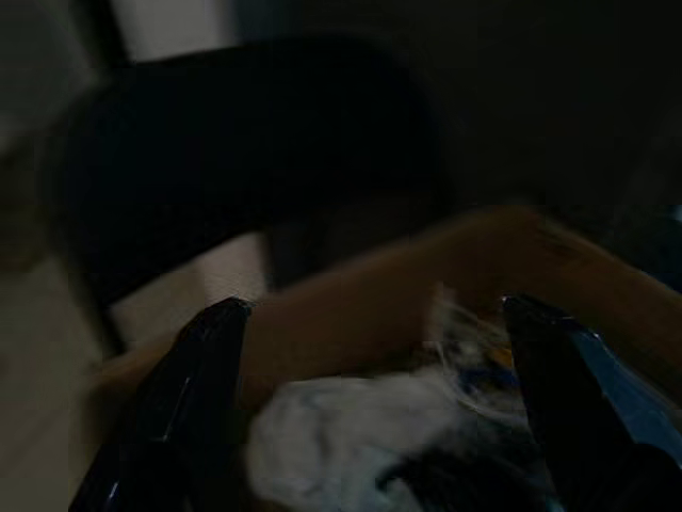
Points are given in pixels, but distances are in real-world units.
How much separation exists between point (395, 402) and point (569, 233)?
248 millimetres

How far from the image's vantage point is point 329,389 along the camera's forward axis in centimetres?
42.0

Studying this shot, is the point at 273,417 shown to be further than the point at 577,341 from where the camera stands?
Yes

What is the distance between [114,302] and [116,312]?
0.42 inches

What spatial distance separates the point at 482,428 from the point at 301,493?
0.15m

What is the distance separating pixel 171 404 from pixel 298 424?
34.1 cm

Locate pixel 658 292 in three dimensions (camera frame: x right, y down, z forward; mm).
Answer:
(281, 33, 389)

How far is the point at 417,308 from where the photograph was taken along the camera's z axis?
0.47 meters

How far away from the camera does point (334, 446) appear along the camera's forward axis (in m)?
0.37

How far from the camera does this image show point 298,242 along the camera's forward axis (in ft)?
2.75

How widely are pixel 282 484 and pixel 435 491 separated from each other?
0.12 m

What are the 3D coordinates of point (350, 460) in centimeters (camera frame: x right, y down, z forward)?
(0.4, 16.8, 35.6)

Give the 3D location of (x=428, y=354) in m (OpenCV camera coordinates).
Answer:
(0.090, 0.107, 0.470)

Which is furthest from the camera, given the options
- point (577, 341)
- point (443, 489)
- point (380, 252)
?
point (380, 252)

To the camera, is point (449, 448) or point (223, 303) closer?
point (223, 303)

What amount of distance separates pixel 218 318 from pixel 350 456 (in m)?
0.31

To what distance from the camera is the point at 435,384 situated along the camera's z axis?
0.40 metres

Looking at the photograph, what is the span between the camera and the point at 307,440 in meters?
0.38

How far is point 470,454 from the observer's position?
1.105 ft

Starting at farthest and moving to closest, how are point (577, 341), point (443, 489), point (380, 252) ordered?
point (380, 252), point (443, 489), point (577, 341)

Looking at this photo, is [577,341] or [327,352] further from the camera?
[327,352]

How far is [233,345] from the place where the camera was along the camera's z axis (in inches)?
3.96

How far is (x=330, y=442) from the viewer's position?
0.37m
